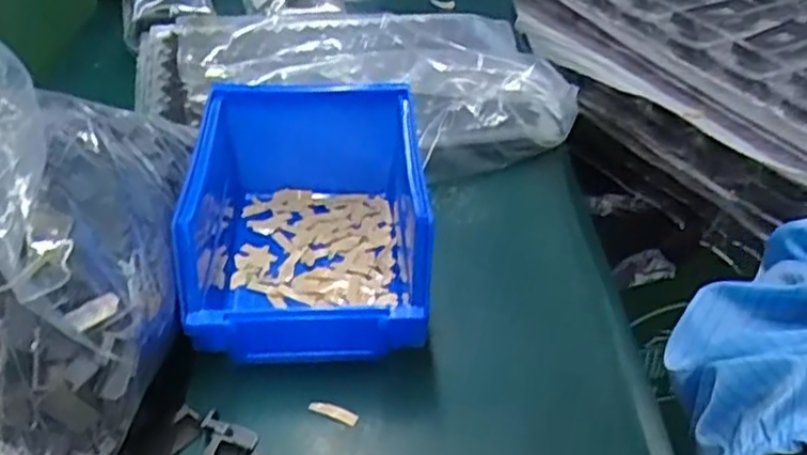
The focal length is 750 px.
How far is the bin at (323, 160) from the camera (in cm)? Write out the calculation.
Opposite edges: (302, 86), (302, 361)
Physical size: about 13.3 cm
Apparent size = 361 - 86 = 275 px
Distance = focal length * physical size / apparent size = 750 * 13.3 / 275 = 36.3 cm
